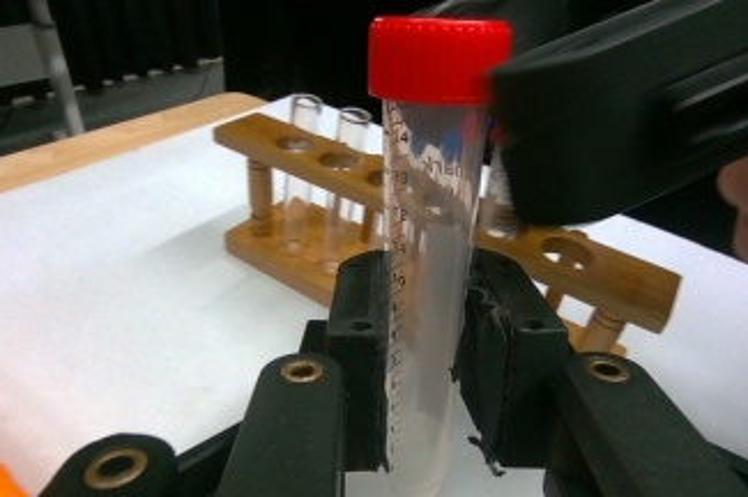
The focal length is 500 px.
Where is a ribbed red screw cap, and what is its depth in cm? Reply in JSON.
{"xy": [440, 58], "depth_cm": 6.5}
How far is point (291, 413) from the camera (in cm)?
6.2
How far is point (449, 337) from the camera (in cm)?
8.8
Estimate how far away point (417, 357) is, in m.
0.089
